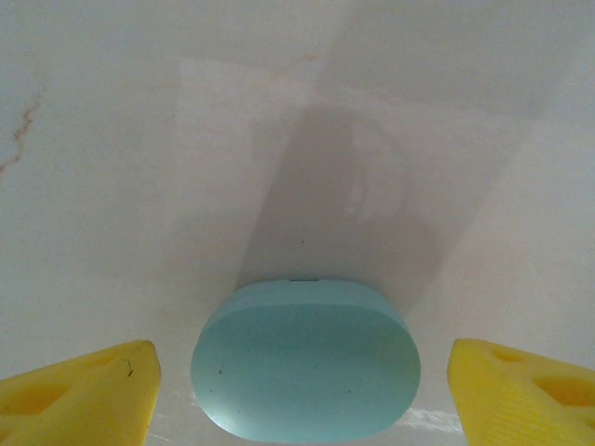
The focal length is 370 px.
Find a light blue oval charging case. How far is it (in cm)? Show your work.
Location: (309, 361)
Opposite edges: (191, 361), (419, 361)
Span in pixels = 419 - 191 = 228 px
True span: about 5.7 cm
Depth = focal length * true span / span in pixels = 370 * 5.7 / 228 = 9.2 cm
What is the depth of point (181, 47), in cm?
9.9
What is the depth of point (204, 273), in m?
0.112
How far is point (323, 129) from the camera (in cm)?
10.3
